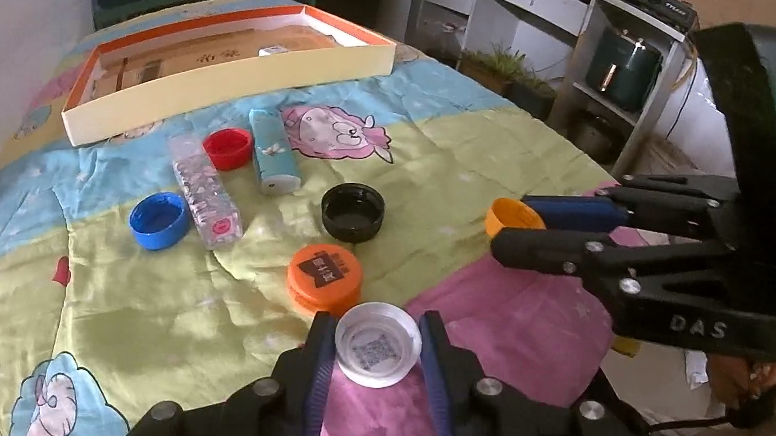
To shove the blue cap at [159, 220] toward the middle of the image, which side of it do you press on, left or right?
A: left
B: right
A: left
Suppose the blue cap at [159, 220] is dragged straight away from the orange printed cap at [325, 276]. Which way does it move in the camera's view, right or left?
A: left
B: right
A: left
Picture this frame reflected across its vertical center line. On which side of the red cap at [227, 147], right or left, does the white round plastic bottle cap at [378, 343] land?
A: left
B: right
A: left
